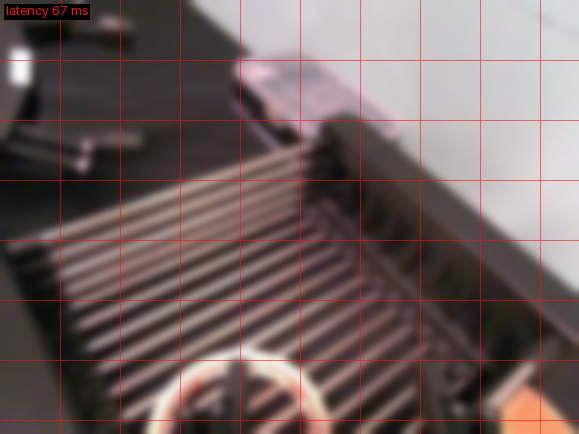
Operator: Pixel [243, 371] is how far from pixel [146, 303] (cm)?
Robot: 13.9 centimeters
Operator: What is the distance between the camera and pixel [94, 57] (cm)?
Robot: 51.9 centimeters
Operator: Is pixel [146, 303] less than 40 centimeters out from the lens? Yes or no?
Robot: yes
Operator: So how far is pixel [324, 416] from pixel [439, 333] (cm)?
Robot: 10.5 centimeters
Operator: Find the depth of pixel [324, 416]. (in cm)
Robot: 23.3 centimeters
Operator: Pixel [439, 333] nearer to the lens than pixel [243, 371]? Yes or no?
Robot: no
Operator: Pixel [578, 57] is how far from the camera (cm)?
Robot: 27.0 centimeters
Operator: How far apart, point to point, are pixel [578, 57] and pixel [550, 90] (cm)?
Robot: 2.6 centimeters
